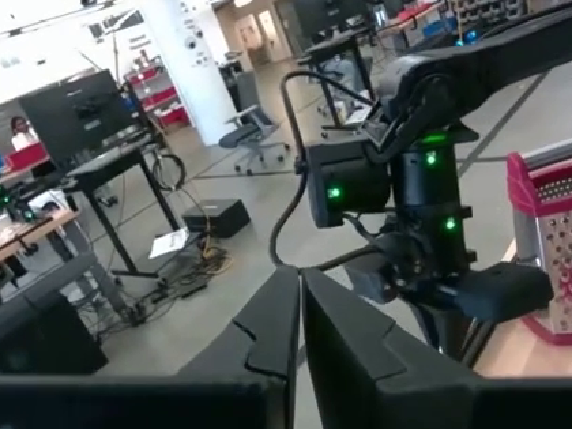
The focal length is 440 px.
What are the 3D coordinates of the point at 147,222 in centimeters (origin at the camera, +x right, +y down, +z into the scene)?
(-138.8, 8.1, 432.8)

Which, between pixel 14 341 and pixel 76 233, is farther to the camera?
pixel 76 233

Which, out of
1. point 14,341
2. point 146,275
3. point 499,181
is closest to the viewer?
point 14,341

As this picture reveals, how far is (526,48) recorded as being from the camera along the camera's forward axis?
0.364 metres

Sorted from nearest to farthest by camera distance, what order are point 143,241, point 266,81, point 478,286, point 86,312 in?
point 478,286
point 86,312
point 143,241
point 266,81

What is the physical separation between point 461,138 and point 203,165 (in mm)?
5372

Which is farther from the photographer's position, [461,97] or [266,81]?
[266,81]

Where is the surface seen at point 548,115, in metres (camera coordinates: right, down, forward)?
(1.859, -0.709, 3.230)

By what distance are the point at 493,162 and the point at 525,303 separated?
2859 mm

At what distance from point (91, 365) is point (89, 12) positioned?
159.37 inches

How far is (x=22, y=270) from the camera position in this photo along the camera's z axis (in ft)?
8.549

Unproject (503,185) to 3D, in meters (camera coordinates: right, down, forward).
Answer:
(1.254, -0.167, 2.629)

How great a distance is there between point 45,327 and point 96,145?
3.944 feet

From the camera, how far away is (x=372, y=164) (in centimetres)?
38.6

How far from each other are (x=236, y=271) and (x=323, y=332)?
9.610 feet

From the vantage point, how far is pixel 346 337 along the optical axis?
0.236ft

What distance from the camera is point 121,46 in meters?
5.150

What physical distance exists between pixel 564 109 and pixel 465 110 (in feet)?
11.281

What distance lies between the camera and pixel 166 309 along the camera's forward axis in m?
2.847

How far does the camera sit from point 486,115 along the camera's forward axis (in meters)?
3.667

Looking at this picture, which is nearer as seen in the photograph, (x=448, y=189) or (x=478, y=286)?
(x=478, y=286)

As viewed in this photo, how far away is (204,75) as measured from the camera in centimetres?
533.6

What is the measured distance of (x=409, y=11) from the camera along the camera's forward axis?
15.365ft
